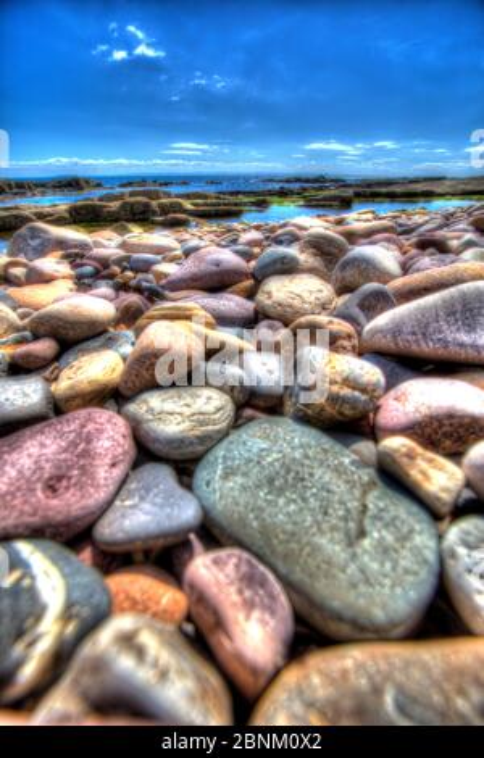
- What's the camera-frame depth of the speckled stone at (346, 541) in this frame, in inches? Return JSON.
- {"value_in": 12.5}
